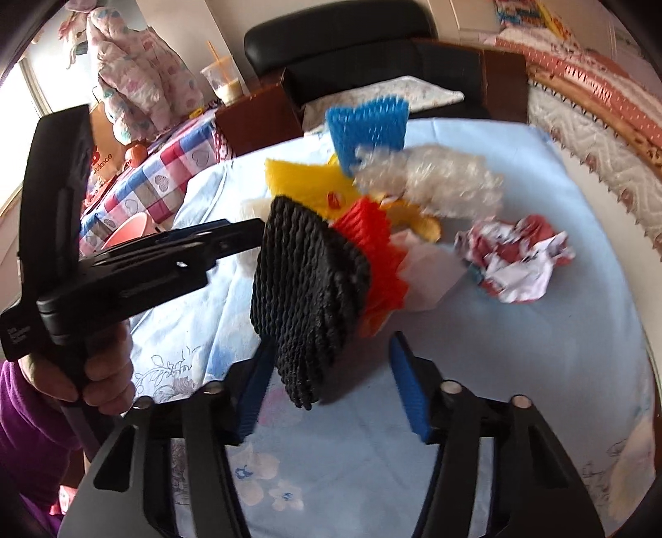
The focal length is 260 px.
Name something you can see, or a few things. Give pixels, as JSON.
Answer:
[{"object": "black net", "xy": [310, 298]}, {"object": "crumpled paper", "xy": [513, 261]}]

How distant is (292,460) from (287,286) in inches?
4.17

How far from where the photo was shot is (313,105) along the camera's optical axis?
723 mm

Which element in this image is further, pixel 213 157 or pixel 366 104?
pixel 213 157

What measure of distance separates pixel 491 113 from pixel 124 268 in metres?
0.872

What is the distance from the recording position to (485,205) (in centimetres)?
11.7

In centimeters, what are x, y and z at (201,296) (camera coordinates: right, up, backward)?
(-12.7, -2.3, -22.4)

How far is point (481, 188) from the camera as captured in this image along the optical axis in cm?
11.3

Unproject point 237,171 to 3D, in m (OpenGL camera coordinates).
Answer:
(-0.138, 0.148, -0.333)

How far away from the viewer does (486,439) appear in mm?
97

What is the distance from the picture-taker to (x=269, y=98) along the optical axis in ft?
1.571

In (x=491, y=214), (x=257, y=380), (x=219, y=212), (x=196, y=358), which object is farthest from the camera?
(x=219, y=212)

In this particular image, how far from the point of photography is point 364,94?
2.202 feet

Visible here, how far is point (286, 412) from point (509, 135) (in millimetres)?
352

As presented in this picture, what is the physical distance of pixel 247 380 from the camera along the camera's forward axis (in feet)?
0.270

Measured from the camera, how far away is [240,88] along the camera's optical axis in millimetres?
508

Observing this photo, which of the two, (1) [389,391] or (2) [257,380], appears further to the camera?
(1) [389,391]

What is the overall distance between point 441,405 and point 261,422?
0.400 feet
